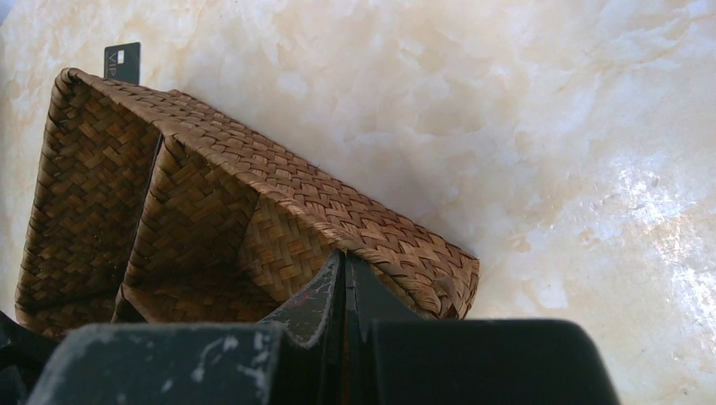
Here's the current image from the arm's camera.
Operator: Robot, how far are your fingertips from the thin credit card at (x=120, y=54)?
Robot: ~30.8cm
Operator: How far across, left or right, is the basket at (x=190, y=223) from the jaws?
Robot: left by 9.6cm
Operator: What distance along the pointing axis separates the jaws from the basket at (x=190, y=223)?
Robot: ~5.2cm
